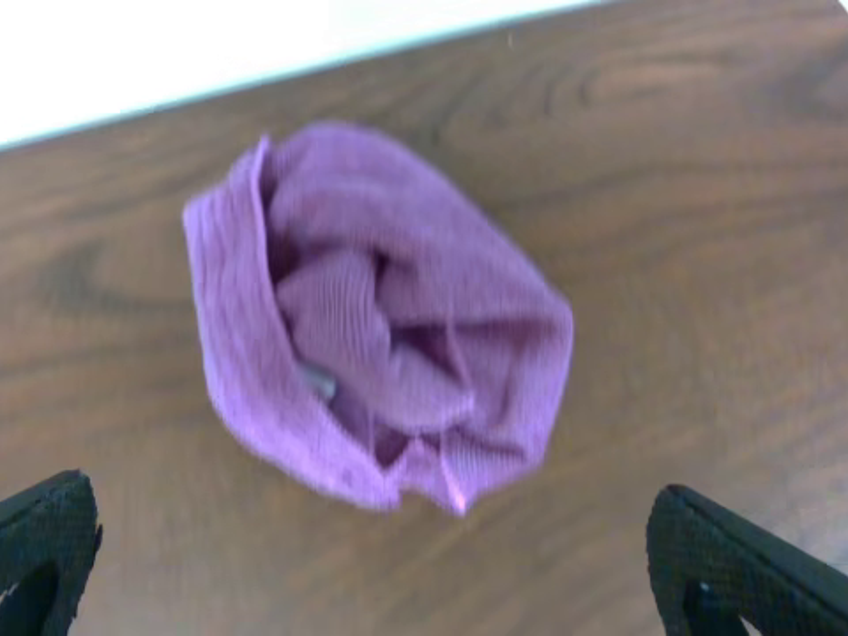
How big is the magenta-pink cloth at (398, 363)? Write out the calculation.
Real size ≈ 15.7 cm
Edge pixels: (219, 184), (514, 479)
Apparent size = sqrt((514 - 219)^2 + (479 - 184)^2) = 417 px
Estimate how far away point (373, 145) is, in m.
0.22
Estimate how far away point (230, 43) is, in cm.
28.3
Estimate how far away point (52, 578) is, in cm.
8.3
